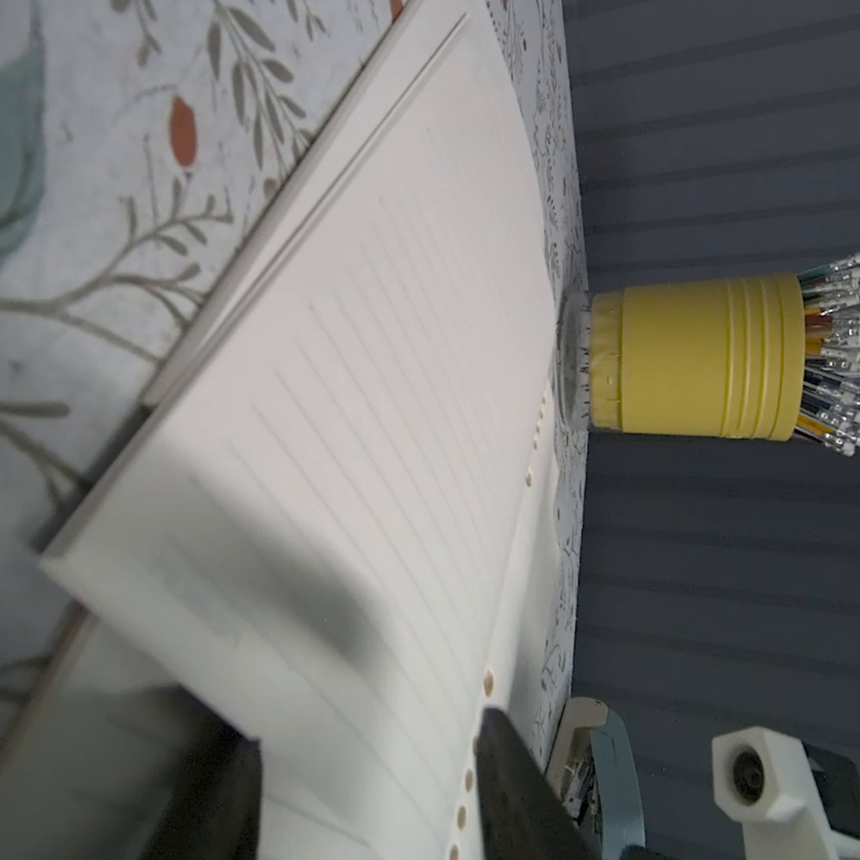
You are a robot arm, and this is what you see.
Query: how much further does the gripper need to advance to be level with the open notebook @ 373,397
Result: 46 mm
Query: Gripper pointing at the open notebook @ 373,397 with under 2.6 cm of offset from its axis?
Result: no
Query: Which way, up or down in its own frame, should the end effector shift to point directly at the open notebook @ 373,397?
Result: up
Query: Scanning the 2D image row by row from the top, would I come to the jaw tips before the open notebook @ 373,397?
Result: no
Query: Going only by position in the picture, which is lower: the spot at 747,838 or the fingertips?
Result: the spot at 747,838
